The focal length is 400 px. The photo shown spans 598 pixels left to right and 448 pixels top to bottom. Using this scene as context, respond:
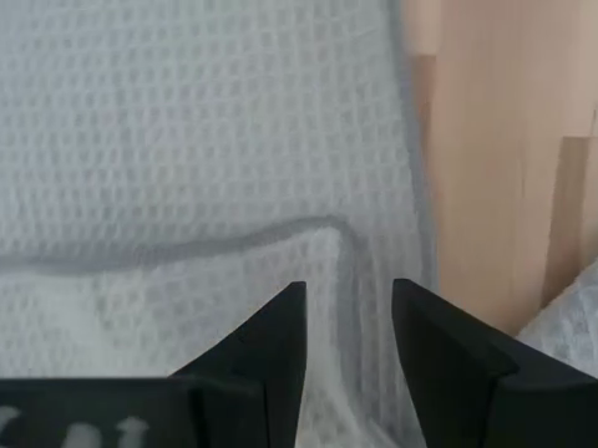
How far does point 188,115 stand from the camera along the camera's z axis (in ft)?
0.517

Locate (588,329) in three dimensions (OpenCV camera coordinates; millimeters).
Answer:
(95, 35, 128)

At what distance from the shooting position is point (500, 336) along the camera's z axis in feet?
0.230

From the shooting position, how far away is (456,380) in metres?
0.068

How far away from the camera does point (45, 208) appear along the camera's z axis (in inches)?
6.83

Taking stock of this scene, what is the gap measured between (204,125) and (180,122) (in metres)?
0.010

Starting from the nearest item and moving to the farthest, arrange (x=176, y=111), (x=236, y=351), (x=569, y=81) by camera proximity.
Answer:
(x=236, y=351), (x=569, y=81), (x=176, y=111)

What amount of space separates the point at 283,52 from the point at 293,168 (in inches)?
1.67

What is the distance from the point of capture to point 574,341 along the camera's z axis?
129mm

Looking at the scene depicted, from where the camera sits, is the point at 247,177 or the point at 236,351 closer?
the point at 236,351

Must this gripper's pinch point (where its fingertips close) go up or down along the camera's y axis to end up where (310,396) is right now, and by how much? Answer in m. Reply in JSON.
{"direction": "down", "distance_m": 0.044}

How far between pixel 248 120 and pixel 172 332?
8.8 centimetres

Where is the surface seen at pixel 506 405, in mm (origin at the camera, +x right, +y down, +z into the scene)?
(28, 25, 54)

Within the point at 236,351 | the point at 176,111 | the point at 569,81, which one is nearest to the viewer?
the point at 236,351

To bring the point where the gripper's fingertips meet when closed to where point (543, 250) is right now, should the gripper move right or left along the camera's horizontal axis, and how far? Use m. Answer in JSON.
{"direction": "right", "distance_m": 0.072}

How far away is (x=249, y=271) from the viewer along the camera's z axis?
0.154 metres

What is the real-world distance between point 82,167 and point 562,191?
0.183m

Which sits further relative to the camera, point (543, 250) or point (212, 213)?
point (212, 213)

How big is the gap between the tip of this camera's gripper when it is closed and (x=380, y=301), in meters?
0.045

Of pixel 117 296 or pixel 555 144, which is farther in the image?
pixel 117 296

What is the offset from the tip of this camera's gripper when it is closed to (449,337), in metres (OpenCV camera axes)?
(0.013, 0.000, -0.039)

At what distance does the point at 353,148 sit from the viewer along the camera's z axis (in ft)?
0.481

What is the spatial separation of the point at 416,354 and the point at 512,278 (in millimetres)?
74

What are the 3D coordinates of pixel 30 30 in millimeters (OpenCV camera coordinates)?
(-110, -79, 167)

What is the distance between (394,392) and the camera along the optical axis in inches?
5.89

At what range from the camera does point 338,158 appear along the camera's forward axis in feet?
0.486
